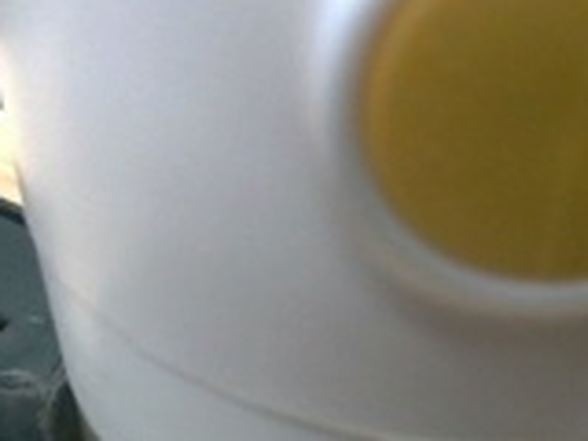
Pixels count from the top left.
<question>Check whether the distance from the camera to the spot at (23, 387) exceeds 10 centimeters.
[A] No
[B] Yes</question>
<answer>A</answer>
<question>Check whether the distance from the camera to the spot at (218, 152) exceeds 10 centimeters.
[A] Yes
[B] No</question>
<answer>B</answer>
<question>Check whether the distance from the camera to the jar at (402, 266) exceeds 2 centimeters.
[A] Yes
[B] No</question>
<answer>A</answer>
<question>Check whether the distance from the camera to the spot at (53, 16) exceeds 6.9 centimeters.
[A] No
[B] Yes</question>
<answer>A</answer>
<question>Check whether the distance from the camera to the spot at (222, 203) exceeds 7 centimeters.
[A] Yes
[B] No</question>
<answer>B</answer>
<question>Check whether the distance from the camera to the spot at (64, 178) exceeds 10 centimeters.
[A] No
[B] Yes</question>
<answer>A</answer>
